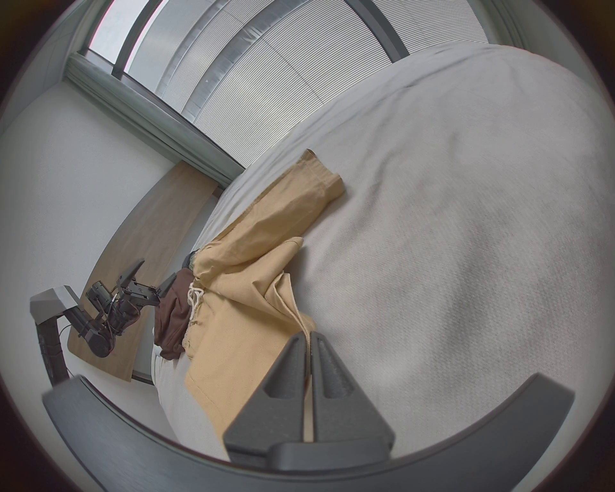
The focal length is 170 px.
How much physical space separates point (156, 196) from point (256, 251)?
1.188m

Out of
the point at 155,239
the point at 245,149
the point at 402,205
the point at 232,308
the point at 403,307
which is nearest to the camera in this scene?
the point at 403,307

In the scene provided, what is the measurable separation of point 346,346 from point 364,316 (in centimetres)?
2.6

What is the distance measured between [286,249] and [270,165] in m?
0.539

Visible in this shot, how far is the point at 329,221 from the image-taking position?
19.8 centimetres

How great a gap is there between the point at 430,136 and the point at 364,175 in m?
0.101

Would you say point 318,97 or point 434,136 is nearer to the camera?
point 434,136

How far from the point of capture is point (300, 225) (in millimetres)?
216

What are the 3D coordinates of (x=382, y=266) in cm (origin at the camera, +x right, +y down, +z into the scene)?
(6.2, 1.6, 12.7)

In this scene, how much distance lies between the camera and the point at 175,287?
0.458m

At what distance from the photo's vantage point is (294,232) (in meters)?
0.221

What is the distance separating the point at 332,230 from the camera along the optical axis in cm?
18.6

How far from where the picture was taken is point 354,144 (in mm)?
259

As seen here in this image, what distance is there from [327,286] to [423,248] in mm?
89

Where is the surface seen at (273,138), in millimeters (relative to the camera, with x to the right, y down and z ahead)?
(-244, -797, 1072)

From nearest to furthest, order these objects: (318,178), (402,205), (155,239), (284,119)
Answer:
1. (402,205)
2. (318,178)
3. (155,239)
4. (284,119)

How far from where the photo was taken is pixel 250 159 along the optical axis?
1203mm

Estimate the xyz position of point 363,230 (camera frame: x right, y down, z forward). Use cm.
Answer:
(5.6, -1.7, 15.8)

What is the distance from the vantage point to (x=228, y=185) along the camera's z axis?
130.1cm

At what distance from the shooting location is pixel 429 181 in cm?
12.8

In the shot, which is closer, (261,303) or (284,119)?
(261,303)

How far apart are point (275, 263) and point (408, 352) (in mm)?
137

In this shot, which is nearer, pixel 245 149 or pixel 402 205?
pixel 402 205
